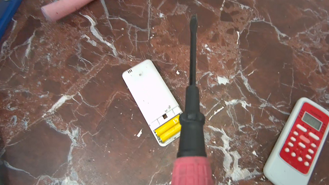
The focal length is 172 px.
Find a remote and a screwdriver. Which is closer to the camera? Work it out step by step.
Remote: pixel (148, 90), depth ≈ 26.8 cm
Screwdriver: pixel (190, 172), depth ≈ 8.4 cm
Compare the depths: 8.4 < 26.8
Answer: screwdriver
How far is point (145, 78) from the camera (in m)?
0.274
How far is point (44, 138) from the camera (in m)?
0.260
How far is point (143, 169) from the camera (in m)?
0.248
